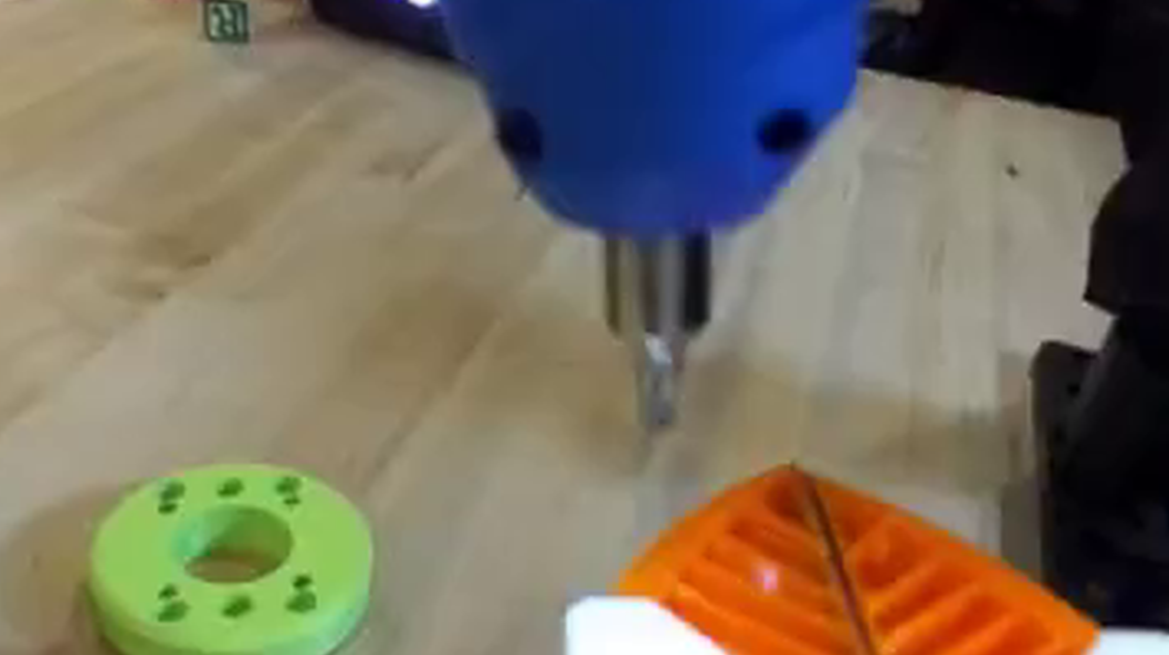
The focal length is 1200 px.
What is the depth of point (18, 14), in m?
0.812
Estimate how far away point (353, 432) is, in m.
0.472
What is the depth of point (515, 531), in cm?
43.5
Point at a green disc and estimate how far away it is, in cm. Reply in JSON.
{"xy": [232, 564], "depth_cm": 39.9}
